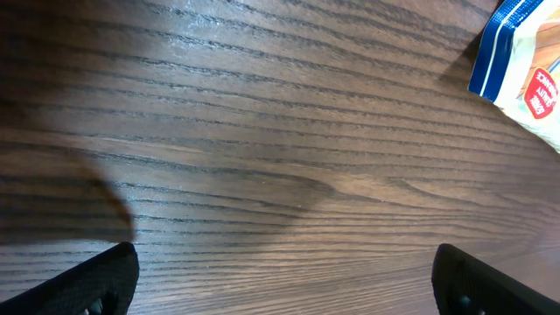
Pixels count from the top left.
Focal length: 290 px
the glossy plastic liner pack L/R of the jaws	right
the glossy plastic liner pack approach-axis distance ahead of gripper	73 millimetres
